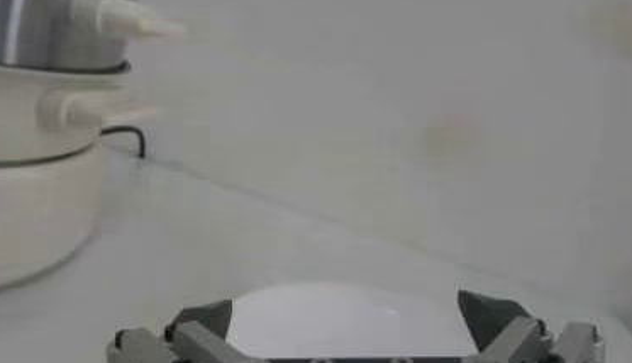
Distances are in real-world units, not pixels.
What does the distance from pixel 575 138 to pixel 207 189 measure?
0.435 meters

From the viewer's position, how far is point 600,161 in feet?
2.084

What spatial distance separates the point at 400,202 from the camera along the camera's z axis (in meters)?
0.680

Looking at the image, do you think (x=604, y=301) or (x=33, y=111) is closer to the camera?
(x=33, y=111)

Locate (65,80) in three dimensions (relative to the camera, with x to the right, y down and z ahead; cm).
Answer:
(-14.8, -5.9, 32.9)

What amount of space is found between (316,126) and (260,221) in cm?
14.0

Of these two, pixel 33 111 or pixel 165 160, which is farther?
pixel 165 160

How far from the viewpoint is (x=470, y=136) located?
65.3cm

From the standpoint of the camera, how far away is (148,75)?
0.703m

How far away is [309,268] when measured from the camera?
535 millimetres

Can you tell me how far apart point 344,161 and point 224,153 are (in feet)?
0.499

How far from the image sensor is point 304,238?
606mm

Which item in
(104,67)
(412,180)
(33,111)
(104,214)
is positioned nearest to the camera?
(33,111)

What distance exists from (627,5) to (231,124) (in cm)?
47.3

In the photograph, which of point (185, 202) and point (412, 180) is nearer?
point (185, 202)

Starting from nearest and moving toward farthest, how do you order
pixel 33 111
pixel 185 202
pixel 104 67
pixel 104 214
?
pixel 33 111 → pixel 104 67 → pixel 104 214 → pixel 185 202

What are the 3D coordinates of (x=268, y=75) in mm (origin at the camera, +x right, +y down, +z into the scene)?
(-57, -129, 679)

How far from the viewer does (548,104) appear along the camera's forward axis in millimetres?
634

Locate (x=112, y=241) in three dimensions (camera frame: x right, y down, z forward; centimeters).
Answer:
(-17.2, 5.1, 47.5)

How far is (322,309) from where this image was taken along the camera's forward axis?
1.409 ft

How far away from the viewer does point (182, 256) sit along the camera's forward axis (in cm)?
48.3

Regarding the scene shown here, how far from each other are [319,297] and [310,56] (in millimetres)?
332

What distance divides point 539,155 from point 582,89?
8.7cm
